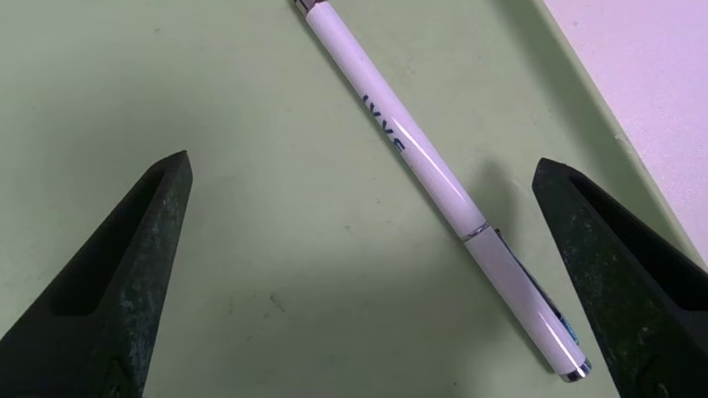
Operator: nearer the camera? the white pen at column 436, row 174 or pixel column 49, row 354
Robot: Pixel column 49, row 354.
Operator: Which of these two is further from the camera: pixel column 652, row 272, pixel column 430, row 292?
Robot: Pixel column 430, row 292.
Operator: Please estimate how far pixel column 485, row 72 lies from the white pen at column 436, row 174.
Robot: ~3.8 cm.
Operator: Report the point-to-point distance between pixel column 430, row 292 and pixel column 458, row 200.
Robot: ~2.8 cm.
